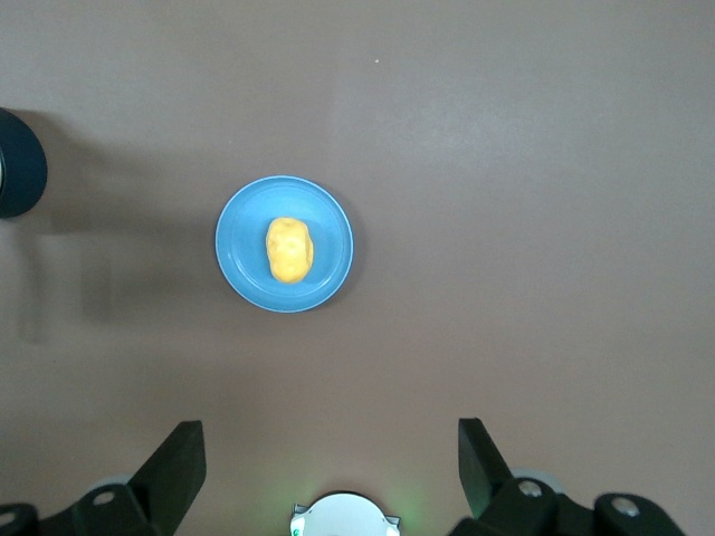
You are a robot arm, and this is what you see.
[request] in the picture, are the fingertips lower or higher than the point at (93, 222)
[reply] The fingertips are lower in the picture.
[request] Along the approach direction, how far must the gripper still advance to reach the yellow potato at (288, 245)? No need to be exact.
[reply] That'd be 43 cm.
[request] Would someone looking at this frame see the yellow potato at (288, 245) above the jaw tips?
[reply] Yes.
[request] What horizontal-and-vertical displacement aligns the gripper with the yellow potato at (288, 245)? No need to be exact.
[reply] 8 cm to the left and 4 cm up, then it's aligned.
